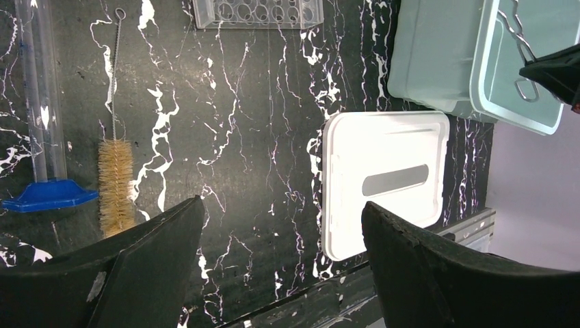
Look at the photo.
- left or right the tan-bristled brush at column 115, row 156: left
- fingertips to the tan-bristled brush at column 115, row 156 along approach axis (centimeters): 8.5
